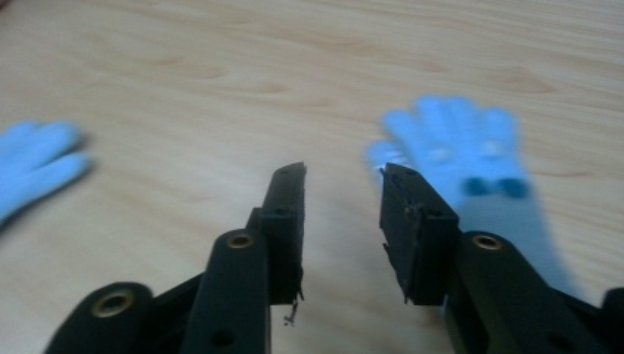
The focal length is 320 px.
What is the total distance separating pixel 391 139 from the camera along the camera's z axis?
7.28 inches

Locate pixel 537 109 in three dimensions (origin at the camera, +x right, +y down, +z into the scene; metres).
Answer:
(0.138, -0.041, 0.195)

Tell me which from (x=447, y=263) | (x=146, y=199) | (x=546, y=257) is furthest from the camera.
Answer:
(x=146, y=199)

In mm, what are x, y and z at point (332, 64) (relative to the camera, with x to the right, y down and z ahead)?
(15, -81, 231)

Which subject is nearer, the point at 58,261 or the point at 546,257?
the point at 546,257

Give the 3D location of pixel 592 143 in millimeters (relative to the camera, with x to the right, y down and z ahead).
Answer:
(158, -19, 179)

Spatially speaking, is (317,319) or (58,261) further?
(58,261)

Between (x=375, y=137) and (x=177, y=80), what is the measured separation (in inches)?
5.85

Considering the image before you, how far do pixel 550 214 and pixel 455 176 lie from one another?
51 mm

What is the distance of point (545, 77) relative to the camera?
211mm

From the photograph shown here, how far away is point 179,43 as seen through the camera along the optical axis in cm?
25.7

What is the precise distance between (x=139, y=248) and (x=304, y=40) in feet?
0.608

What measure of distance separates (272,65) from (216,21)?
8.3 centimetres

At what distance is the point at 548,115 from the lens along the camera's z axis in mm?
192

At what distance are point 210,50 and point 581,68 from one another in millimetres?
264

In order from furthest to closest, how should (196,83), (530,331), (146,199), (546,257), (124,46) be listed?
(124,46) > (196,83) > (146,199) > (546,257) > (530,331)

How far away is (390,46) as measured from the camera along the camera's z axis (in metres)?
0.238

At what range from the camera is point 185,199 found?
17.5 cm

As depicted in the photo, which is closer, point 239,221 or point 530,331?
point 530,331

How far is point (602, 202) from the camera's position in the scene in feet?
0.523

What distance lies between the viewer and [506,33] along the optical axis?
0.238m

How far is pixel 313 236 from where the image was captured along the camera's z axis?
159 mm

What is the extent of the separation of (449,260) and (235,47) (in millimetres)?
232
